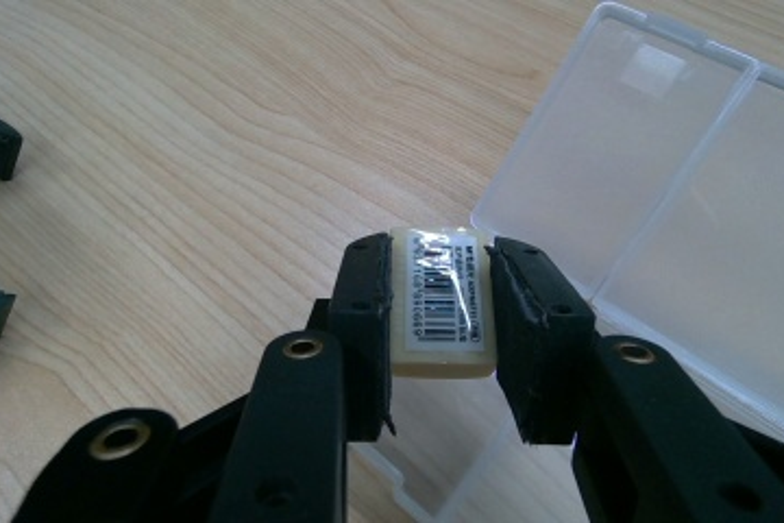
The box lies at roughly 12.9 centimeters from the camera.
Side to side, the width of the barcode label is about 1.4 centimeters.
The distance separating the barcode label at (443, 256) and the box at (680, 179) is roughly 7.5 centimeters.
